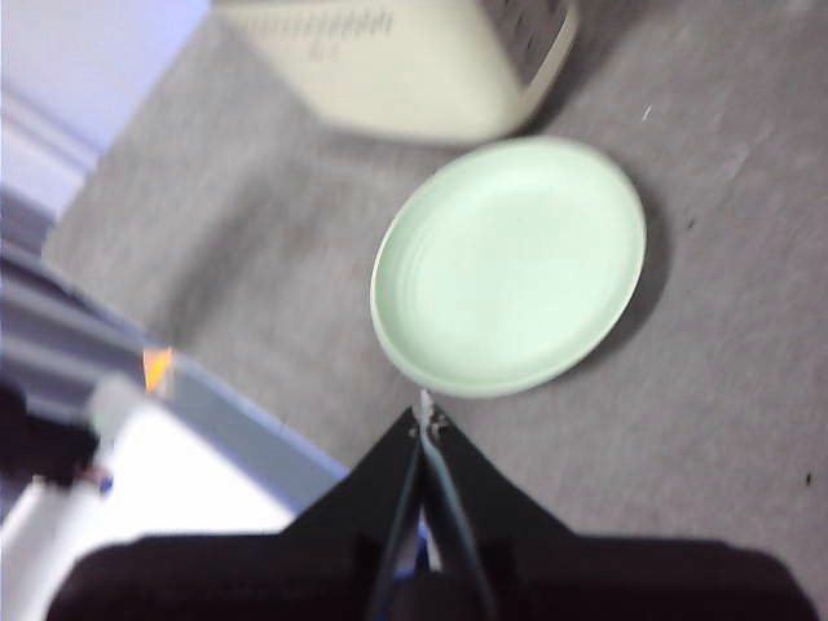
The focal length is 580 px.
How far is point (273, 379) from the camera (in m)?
0.488
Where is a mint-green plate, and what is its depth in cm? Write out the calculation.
Location: (512, 265)
Opposite edges: (402, 372), (612, 162)
Size in the image = sqrt((612 - 402)**2 + (372 - 162)**2) = 297 px
Real size ~ 19.9 cm
Distance = focal length * real size / size in the image = 580 * 19.9 / 297 = 38.9 cm
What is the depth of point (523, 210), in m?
0.436
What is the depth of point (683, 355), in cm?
34.2
